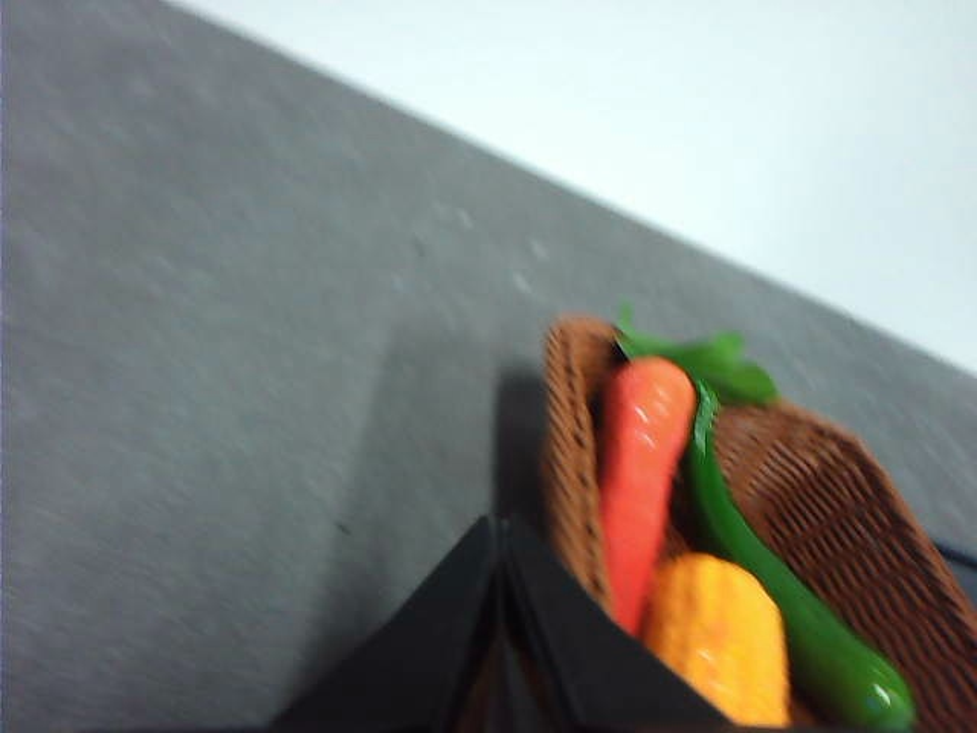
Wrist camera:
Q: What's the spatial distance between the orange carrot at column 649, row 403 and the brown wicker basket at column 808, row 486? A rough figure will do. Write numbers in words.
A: Thirteen centimetres
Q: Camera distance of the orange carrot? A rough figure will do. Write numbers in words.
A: Thirty centimetres
